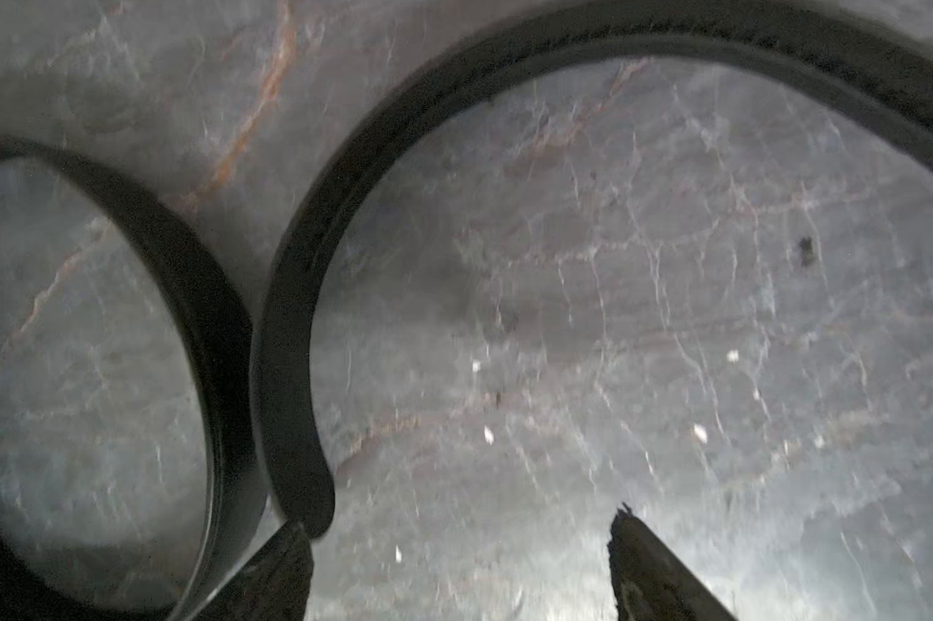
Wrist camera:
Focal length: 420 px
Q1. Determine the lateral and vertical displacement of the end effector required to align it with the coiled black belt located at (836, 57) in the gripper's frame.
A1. Right by 110 mm, up by 96 mm.

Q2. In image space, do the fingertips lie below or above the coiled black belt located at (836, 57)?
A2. Below.

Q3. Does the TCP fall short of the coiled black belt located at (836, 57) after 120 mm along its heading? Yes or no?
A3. No.

